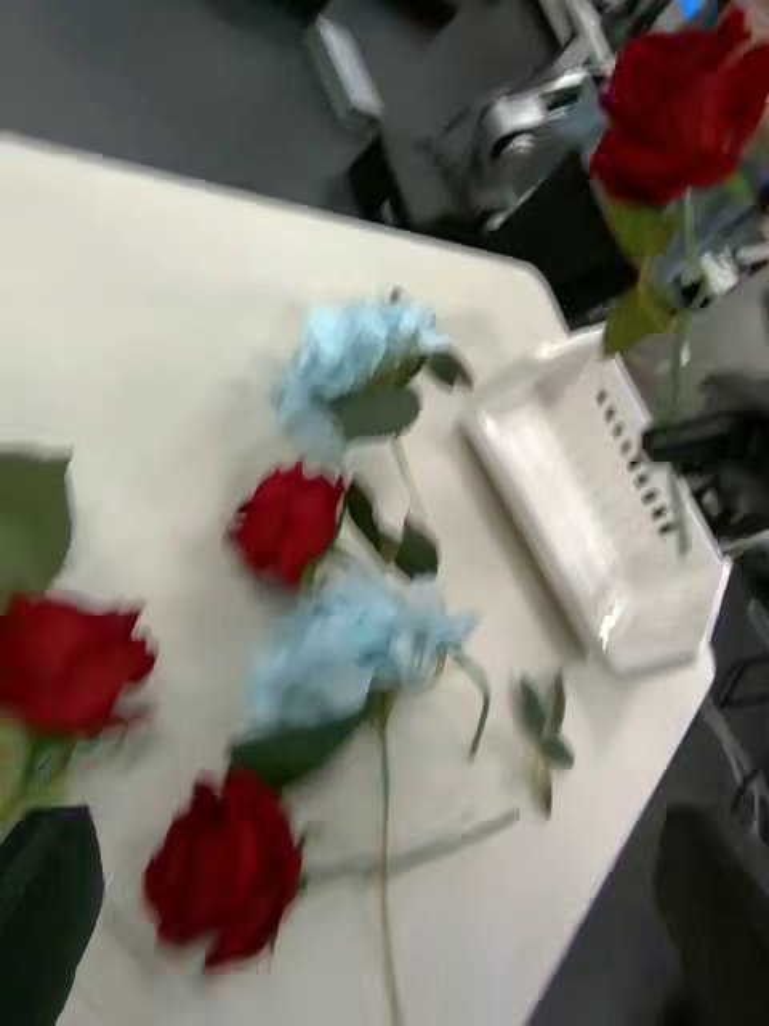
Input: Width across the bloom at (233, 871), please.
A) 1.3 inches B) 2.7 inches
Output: B
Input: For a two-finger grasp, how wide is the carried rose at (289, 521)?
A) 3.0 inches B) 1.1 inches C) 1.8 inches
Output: A
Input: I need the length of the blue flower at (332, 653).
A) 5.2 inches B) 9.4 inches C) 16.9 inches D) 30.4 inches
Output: A
